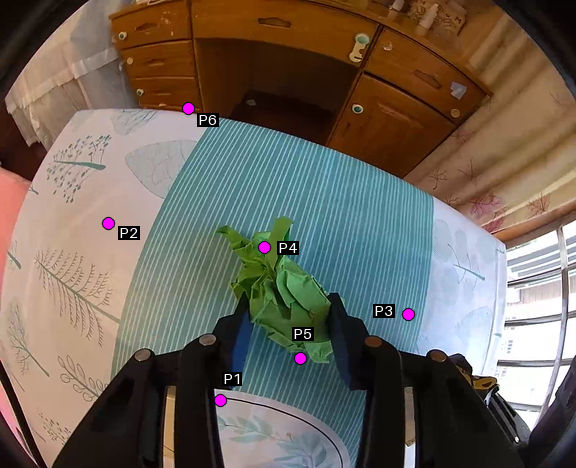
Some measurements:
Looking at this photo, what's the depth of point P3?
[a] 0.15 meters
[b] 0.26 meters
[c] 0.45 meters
[a] 0.15 meters
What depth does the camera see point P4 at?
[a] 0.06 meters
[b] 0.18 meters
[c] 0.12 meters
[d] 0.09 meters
[c] 0.12 meters
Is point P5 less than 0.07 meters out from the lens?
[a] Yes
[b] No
[b] No
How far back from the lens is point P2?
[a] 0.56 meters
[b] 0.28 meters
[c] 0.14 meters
[c] 0.14 meters
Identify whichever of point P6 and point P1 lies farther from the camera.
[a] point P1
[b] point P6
[b] point P6
